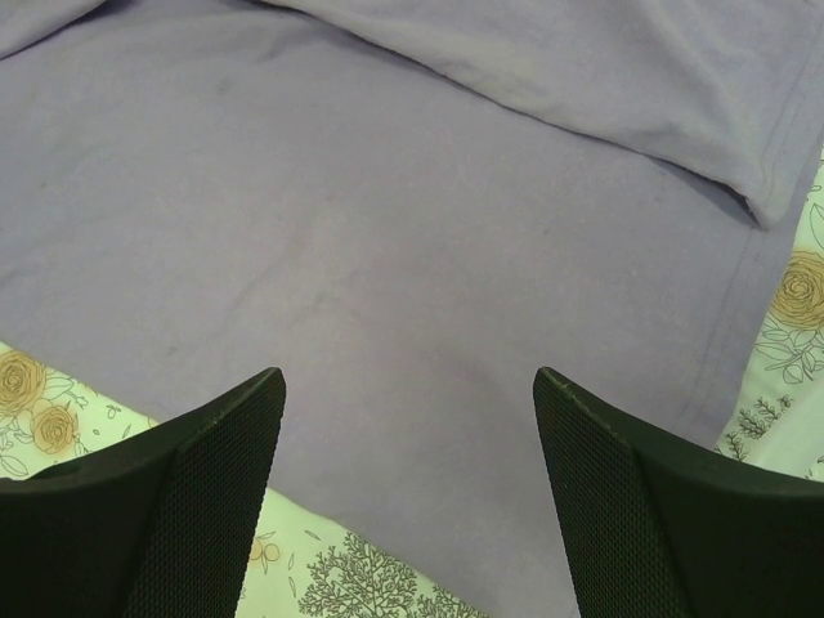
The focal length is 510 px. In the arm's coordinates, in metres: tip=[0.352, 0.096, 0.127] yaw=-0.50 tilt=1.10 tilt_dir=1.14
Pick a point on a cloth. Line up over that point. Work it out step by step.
Cloth: at (708, 86)
Going straight down, the gripper lands at: (441, 401)
Offset right in the image ≈ 0.141 m
Offset up in the image ≈ 0.155 m
Image right, in the arm's axes = (cos(yaw), sin(yaw)) = (cos(-0.50), sin(-0.50)) = (0.878, -0.479)
Image up, in the arm's axes = (-sin(yaw), cos(yaw)) = (0.479, 0.878)
Move = offset right × image right + offset up × image up = 0.141 × (0.878, -0.479) + 0.155 × (0.479, 0.878) = (0.198, 0.069) m
New position = tip + move = (0.352, 0.096) + (0.198, 0.069) = (0.550, 0.165) m
Length of the move = √(0.198² + 0.069²) = 0.210 m
Lined up to begin with (within 0.02 m)? 0.210 ≥ 0.02, so no
